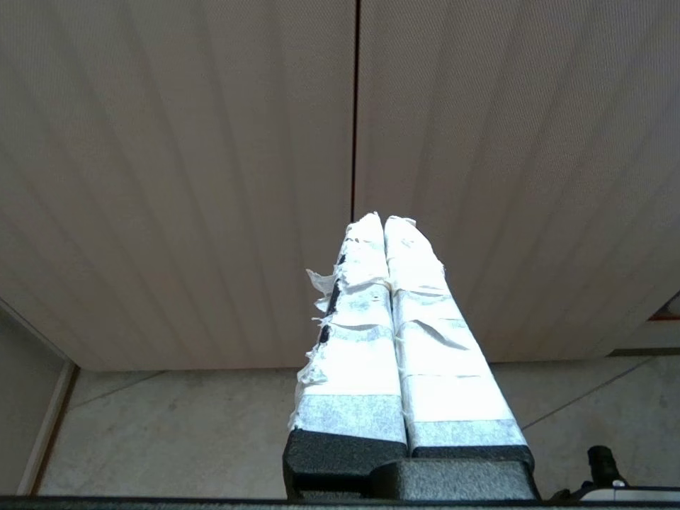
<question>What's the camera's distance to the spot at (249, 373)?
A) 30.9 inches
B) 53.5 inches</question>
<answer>A</answer>
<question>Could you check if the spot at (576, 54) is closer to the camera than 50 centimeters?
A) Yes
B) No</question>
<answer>A</answer>
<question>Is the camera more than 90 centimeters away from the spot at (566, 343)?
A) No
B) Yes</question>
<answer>A</answer>
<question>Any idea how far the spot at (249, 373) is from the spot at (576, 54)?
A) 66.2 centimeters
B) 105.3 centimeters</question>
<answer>A</answer>
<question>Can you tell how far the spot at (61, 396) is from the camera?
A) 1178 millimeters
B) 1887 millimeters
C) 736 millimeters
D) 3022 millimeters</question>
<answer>C</answer>
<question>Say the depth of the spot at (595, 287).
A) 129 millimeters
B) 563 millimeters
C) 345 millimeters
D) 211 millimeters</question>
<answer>B</answer>
